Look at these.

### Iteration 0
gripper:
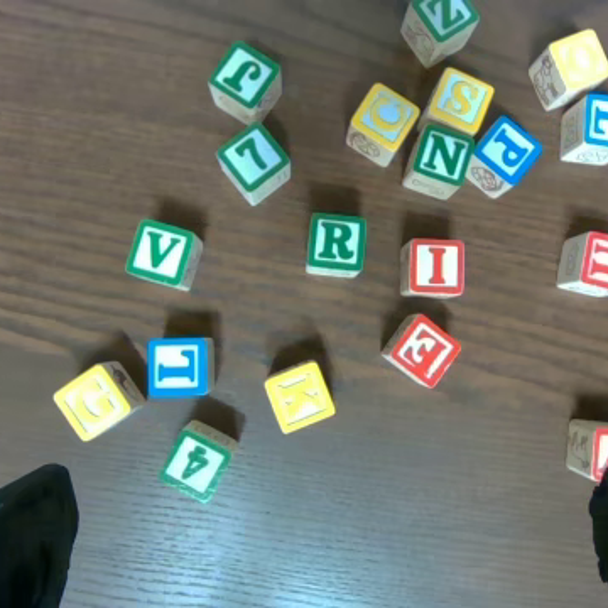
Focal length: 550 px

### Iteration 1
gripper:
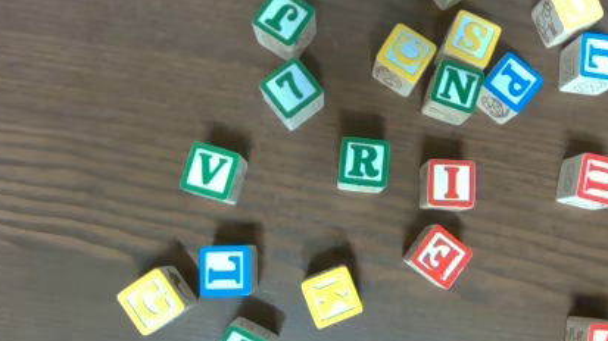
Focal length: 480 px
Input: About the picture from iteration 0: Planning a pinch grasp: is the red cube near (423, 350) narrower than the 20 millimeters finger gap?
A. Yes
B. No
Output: B
